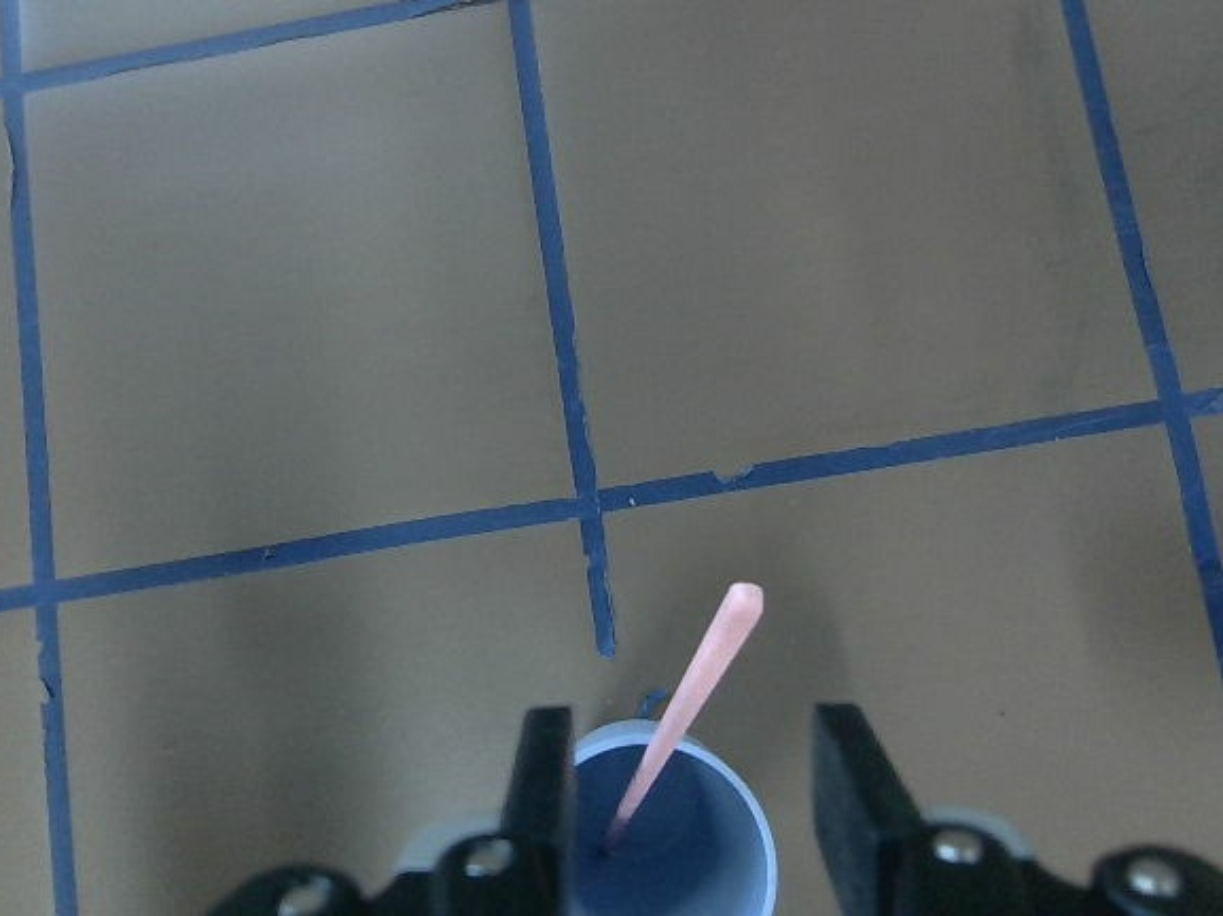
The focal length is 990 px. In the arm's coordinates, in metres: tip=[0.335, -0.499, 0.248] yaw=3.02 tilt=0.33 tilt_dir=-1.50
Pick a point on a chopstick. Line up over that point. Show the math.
Chopstick: pixel (692, 702)
Where the gripper would land: (693, 710)
Offset right in the image ~ 0.000 m
Offset up in the image ~ 0.001 m
Image right, in the arm's axes = (cos(yaw), sin(yaw)) = (cos(3.02), sin(3.02)) = (-0.993, 0.121)
Image up, in the arm's axes = (-sin(yaw), cos(yaw)) = (-0.121, -0.993)
Move = offset right * image right + offset up * image up = 0.000 * (-0.993, 0.121) + 0.001 * (-0.121, -0.993) = (0.000, -0.001) m
Target = tip + move = (0.335, -0.499) + (0.000, -0.001) = (0.335, -0.500) m
Length of the move = sqrt(0.000**2 + (-0.001)**2) = 0.001 m
Already lined up (within 0.02 m)? 0.001 < 0.02, so yes
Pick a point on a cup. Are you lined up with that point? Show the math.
Cup: pixel (668, 853)
Where the gripper would land: (693, 710)
Offset right in the image ~ -0.013 m
Offset up in the image ~ -0.066 m
Image right, in the arm's axes = (cos(yaw), sin(yaw)) = (cos(3.02), sin(3.02)) = (-0.993, 0.121)
Image up, in the arm's axes = (-sin(yaw), cos(yaw)) = (-0.121, -0.993)
Move = offset right * image right + offset up * image up = -0.013 * (-0.993, 0.121) + (-0.066) * (-0.121, -0.993) = (0.021, 0.064) m
Target = tip + move = (0.335, -0.499) + (0.021, 0.064) = (0.356, -0.435) m
Length of the move = sqrt(0.021**2 + 0.064**2) = 0.067 m
Lined up (within 0.02 m)? 0.067 >= 0.02, so no
